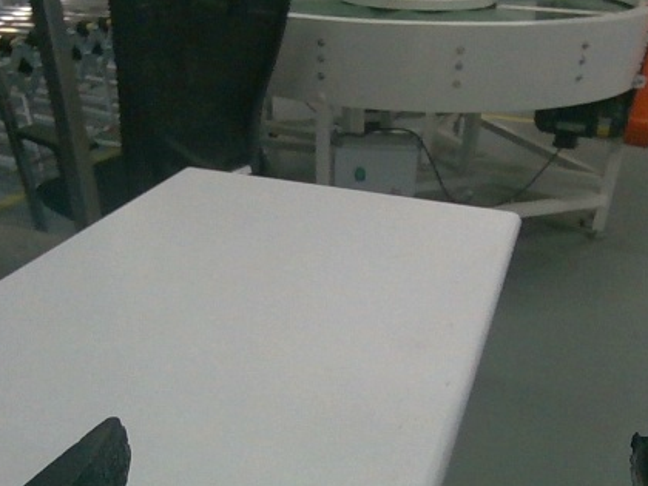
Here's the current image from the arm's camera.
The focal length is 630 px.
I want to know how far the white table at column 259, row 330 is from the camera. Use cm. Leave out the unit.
58
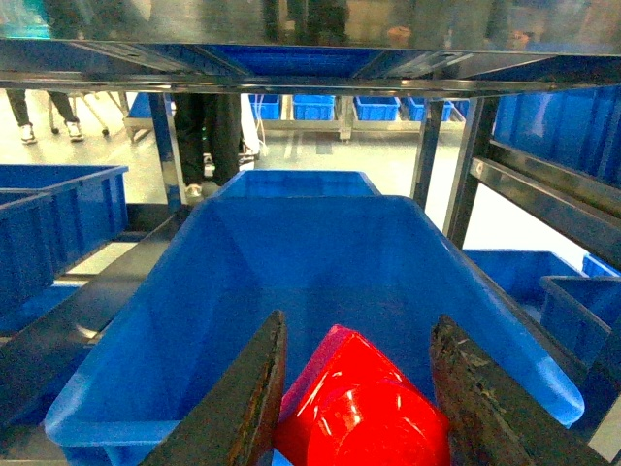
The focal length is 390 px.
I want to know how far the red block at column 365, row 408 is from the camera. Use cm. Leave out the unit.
7
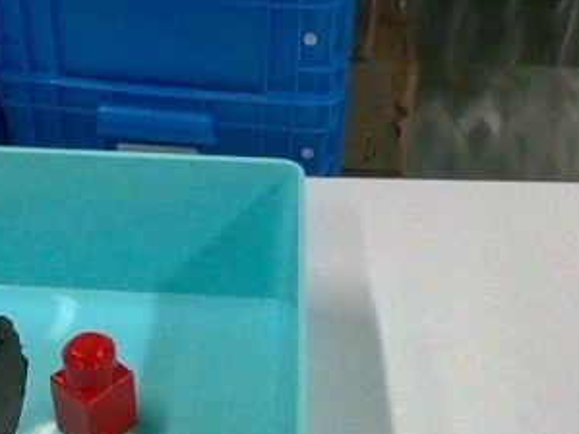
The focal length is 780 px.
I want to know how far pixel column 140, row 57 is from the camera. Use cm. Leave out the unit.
66
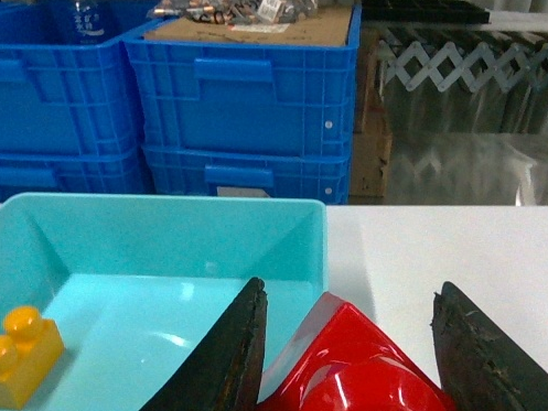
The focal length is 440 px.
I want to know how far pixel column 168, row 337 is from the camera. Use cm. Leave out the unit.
42
